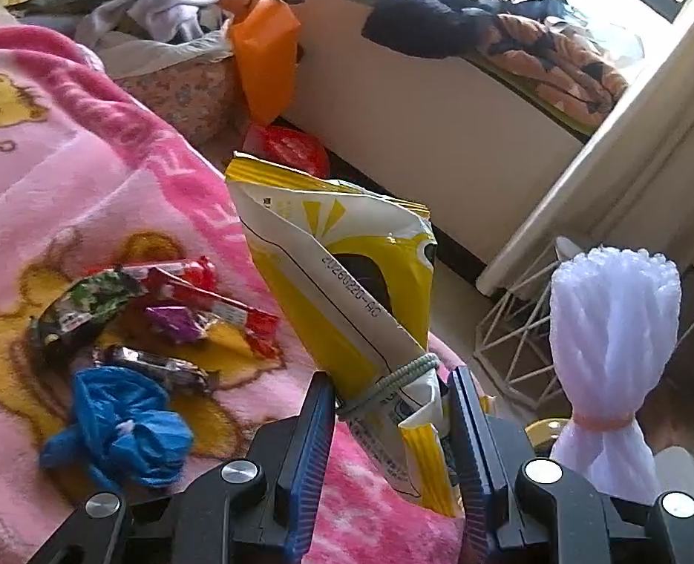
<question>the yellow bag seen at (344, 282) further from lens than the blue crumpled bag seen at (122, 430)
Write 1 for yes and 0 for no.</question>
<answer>0</answer>
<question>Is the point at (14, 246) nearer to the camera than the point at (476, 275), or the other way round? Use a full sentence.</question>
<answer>Of the point at (476, 275) and the point at (14, 246), the one in front from the camera's view is the point at (14, 246).</answer>
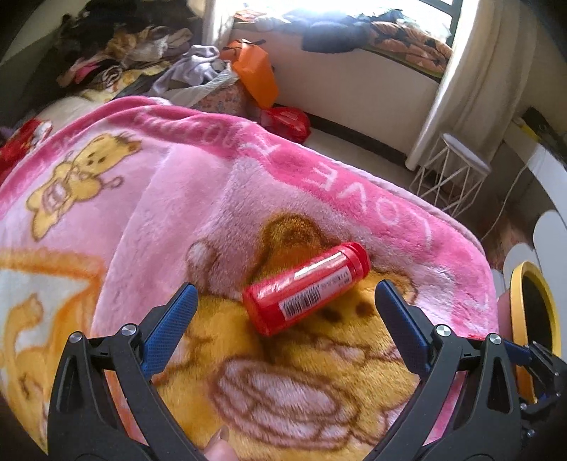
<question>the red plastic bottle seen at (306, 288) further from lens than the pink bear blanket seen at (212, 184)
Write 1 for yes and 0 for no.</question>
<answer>0</answer>
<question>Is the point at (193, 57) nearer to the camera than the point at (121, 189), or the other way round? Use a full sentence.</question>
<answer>Of the point at (121, 189) and the point at (193, 57), the one in front from the camera's view is the point at (121, 189).</answer>
